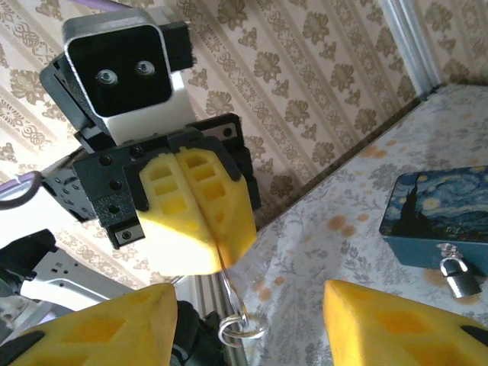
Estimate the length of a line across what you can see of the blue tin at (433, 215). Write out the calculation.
Real size ≈ 14.1 cm
Endpoints: (433, 171), (433, 268)
Size in pixels = 268 - 171 = 97 px
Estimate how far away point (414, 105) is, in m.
0.806
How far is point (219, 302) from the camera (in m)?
0.646
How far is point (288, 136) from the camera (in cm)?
75.8
